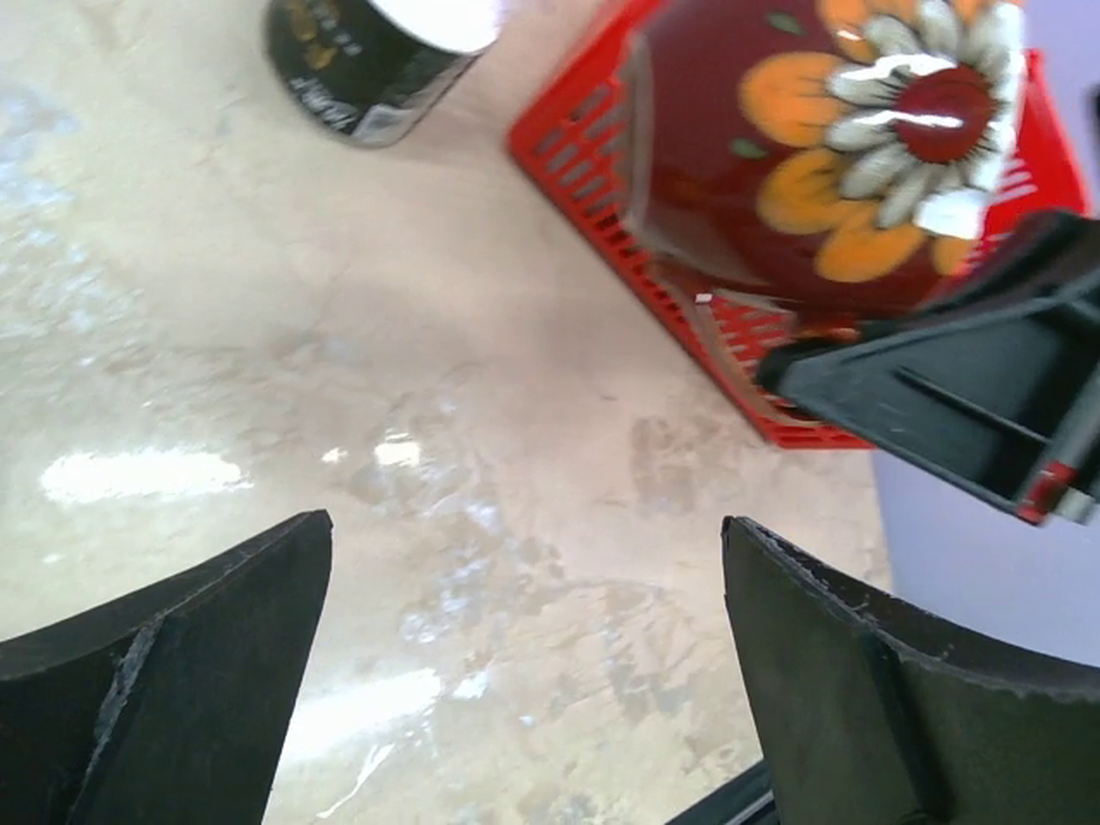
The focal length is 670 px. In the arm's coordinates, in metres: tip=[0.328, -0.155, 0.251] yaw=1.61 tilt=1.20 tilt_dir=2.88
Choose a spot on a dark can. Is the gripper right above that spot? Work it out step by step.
Dark can: pixel (361, 64)
Spot straight below the gripper: (244, 565)
Gap right in the picture ≈ 0.010 m
Gap up in the picture ≈ 0.250 m
Picture right, in the arm's axes = (cos(yaw), sin(yaw)) = (cos(1.61), sin(1.61)) = (-0.039, 0.999)
Picture up, in the arm's axes = (-sin(yaw), cos(yaw)) = (-0.999, -0.039)
Move = gap right * picture right + gap up * picture up = 0.010 * (-0.039, 0.999) + 0.250 * (-0.999, -0.039) = (-0.250, 0.000) m
New position = tip + move = (0.328, -0.155) + (-0.250, 0.000) = (0.078, -0.155) m
Length of the move = sqrt((-0.250)^2 + 0.000^2) = 0.250 m
Lined up (within 0.02 m)? 0.250 >= 0.02, so no
